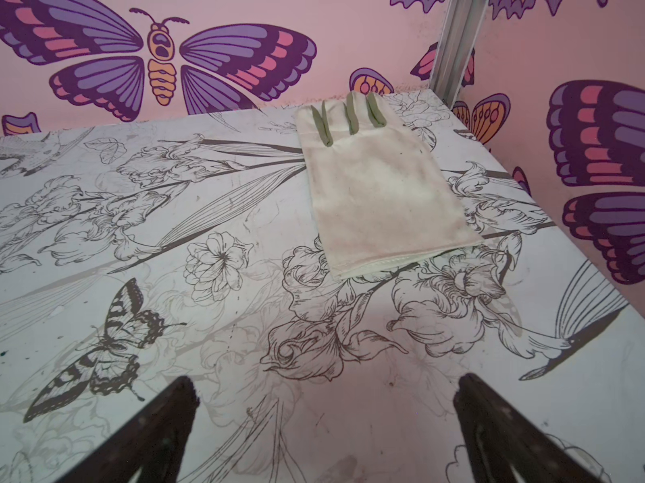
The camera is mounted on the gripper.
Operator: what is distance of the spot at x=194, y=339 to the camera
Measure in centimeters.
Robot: 18.7 centimeters, roughly.
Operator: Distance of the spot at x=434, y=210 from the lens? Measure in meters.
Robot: Somewhere near 0.239 meters.
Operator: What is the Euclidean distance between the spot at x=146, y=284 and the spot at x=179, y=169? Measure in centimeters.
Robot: It comes to 13.9 centimeters.
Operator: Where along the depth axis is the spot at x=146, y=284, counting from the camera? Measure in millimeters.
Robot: Its depth is about 214 millimeters.
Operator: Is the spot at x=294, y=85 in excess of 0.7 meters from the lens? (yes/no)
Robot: No.
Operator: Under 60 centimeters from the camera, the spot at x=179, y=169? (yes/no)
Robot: Yes.
